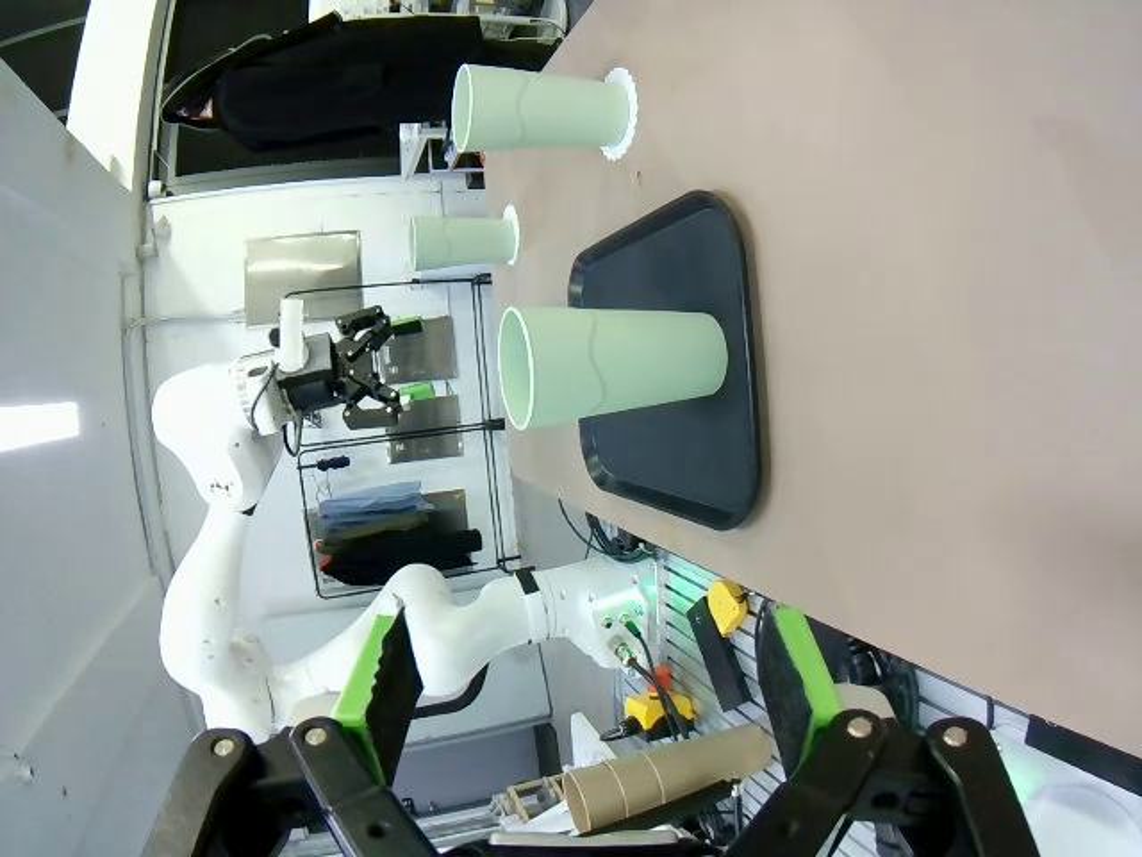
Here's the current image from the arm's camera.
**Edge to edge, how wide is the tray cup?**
About 7.4 centimetres.

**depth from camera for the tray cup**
About 43.7 centimetres.

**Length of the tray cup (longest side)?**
About 17.3 centimetres.

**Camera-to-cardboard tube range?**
About 66.8 centimetres.

